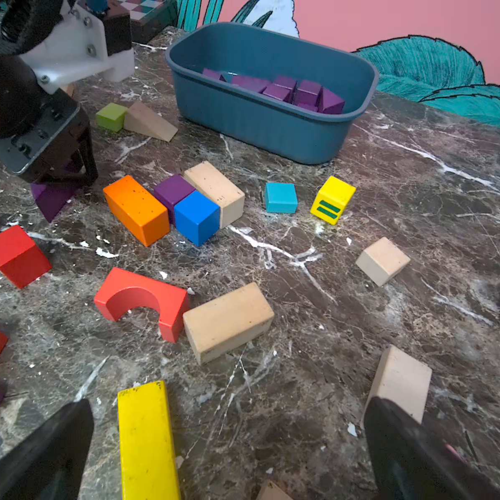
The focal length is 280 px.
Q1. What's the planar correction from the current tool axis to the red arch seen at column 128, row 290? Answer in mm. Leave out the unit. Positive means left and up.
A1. [71, -24]

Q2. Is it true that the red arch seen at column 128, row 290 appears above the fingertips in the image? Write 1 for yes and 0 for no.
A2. 1

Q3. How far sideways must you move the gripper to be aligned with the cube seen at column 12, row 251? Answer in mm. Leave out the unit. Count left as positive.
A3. 165

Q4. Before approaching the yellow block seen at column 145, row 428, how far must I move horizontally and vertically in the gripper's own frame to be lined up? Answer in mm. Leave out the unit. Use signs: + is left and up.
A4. [48, -74]

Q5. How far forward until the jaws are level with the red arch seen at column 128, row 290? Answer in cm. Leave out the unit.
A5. 11.1

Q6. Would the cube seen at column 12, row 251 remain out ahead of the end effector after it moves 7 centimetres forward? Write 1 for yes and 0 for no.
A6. 1

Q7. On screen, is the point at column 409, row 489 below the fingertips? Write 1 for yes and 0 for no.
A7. 1

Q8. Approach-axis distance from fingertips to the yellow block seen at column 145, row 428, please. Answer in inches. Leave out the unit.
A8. 1.8

